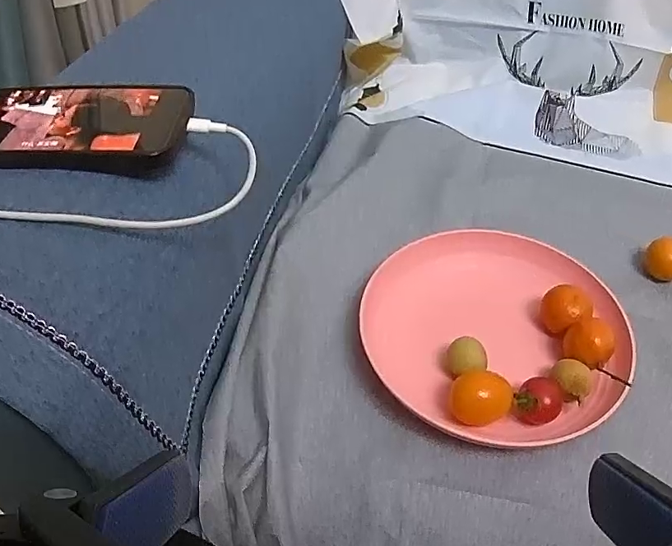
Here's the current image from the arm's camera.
Question: For this image, is point x=484, y=275 less than 100 centimetres away from the camera? Yes or no?
Answer: Yes.

Question: Distance from point x=471, y=19 to point x=266, y=214? In cm, please. Answer in a sentence.
Answer: Going straight from point x=266, y=214 to point x=471, y=19 covers 41.2 centimetres.

Question: How much more depth does point x=266, y=214 have than point x=396, y=428? In cm, please. Answer in a sentence.
Answer: Point x=266, y=214 is farther from the camera than point x=396, y=428 by 10.6 centimetres.

Question: Find the depth of point x=237, y=391. In cm, please. Answer in a sentence.
Answer: Point x=237, y=391 lies at roughly 38.5 centimetres from the camera.

Question: what is distance of point x=471, y=19 to the camera
In cm, please. Answer in a sentence.
Answer: The distance between the lens and point x=471, y=19 is 70.5 centimetres.

Question: How far are point x=80, y=185 and point x=237, y=391 from each other? In cm, please. Answer in a sentence.
Answer: Measured in 3D, the distance from point x=80, y=185 to point x=237, y=391 is 16.2 centimetres.

Question: quick check: point x=435, y=39 or point x=80, y=185 closer to cam? Answer in a sentence.
Answer: Of point x=435, y=39 and point x=80, y=185, the one in front from the camera's view is point x=80, y=185.

